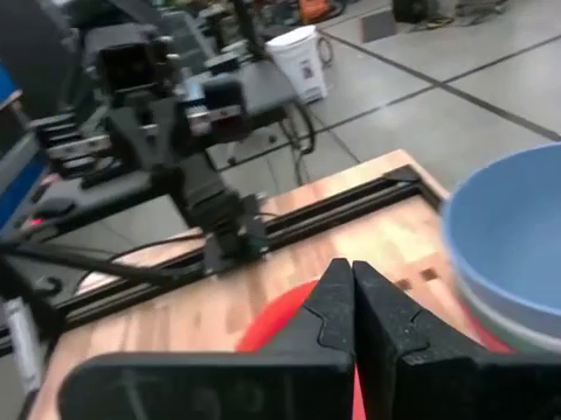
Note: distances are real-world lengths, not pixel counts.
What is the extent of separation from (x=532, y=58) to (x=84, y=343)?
3.509 metres

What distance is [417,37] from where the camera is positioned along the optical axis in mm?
4233

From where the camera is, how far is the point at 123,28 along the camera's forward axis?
14.35 inches

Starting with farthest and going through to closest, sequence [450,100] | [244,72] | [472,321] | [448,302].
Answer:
[450,100] → [244,72] → [448,302] → [472,321]

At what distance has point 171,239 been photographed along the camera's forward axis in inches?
35.39

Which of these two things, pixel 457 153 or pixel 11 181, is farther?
pixel 11 181

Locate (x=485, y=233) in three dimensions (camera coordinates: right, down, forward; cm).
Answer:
(14.4, 1.7, 25.5)

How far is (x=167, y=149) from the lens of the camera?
330 millimetres

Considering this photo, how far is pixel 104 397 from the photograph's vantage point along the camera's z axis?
0.038 meters

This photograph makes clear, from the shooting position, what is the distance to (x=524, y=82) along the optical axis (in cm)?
257.9

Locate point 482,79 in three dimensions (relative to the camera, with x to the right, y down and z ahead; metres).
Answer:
(1.579, -1.022, 2.837)

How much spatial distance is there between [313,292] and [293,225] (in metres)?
0.676

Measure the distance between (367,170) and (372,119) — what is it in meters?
2.219

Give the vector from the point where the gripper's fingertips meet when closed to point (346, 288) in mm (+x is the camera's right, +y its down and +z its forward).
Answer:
(-7, -2, -23)

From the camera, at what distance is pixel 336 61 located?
14.391 ft

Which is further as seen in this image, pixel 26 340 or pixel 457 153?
pixel 457 153

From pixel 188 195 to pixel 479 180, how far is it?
1.646 ft

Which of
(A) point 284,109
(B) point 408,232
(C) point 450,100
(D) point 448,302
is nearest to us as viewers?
(D) point 448,302

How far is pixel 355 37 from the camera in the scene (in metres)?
4.699

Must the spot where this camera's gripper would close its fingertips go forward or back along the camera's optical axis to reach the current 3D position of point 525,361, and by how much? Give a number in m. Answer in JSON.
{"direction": "back", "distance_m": 0.073}

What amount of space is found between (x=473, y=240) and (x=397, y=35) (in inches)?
192.43

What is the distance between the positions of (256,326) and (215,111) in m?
0.213

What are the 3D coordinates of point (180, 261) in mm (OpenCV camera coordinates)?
(-197, 104, 783)

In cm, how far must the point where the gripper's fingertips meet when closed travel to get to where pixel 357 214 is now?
63.8

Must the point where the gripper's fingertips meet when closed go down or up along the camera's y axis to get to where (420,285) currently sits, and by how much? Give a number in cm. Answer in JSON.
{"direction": "down", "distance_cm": 5.1}

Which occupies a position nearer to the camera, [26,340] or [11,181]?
[26,340]

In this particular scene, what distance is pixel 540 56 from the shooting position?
2822mm
